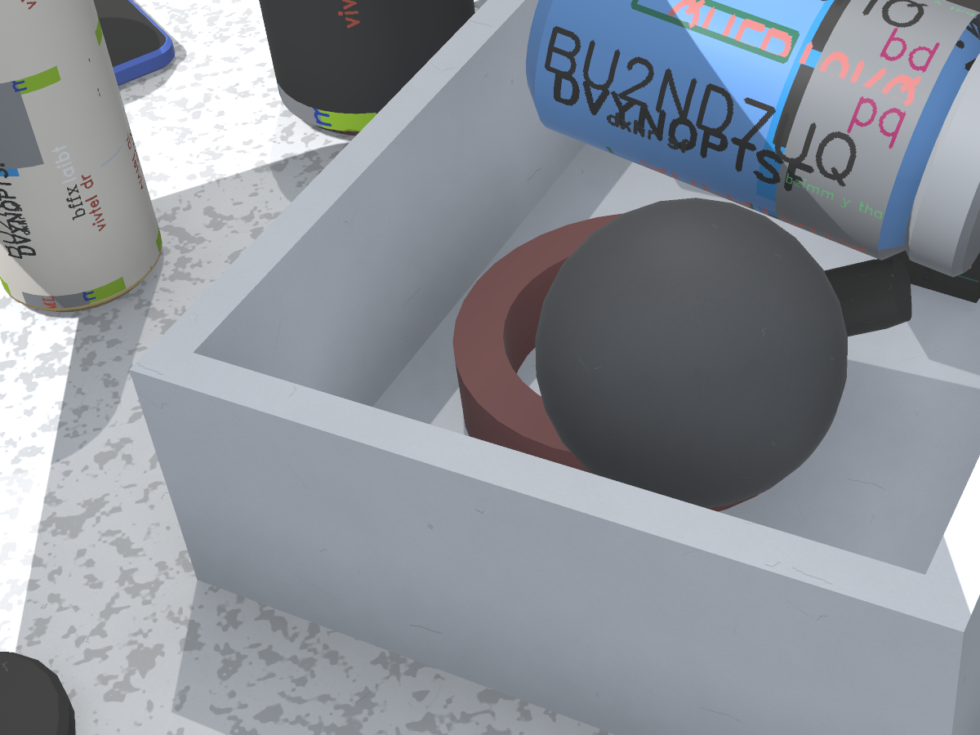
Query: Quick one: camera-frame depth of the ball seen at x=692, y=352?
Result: Approximately 37.6 cm.
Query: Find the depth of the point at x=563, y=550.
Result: Approximately 37.3 cm.
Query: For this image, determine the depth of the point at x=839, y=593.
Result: Approximately 33.9 cm.
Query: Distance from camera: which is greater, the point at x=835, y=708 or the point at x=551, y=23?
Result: The point at x=551, y=23.
